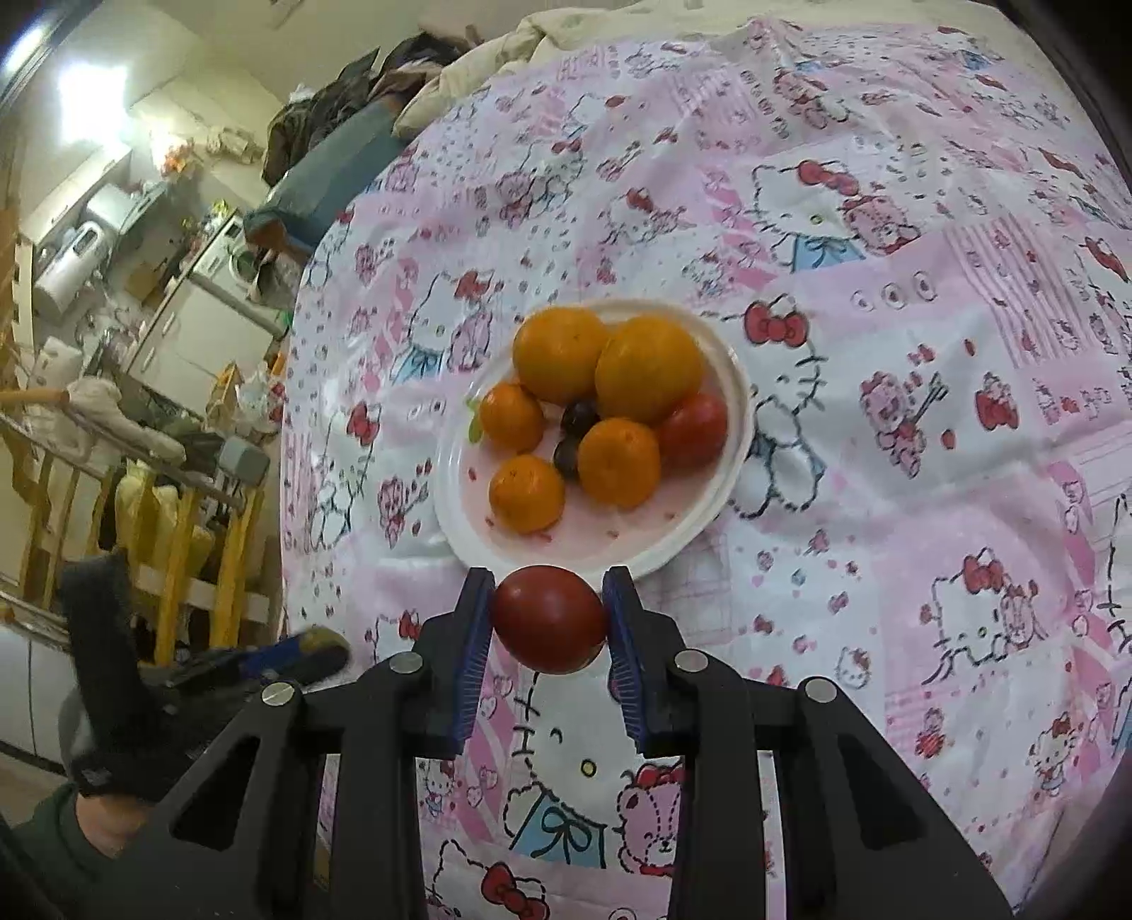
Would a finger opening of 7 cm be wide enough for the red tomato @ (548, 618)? yes
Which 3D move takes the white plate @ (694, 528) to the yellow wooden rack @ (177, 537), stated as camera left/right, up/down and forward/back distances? left 143.0 cm; down 21.8 cm; forward 97.9 cm
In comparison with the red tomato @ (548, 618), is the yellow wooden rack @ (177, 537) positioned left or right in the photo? left
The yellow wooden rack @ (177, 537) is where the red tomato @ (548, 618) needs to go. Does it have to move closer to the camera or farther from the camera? farther
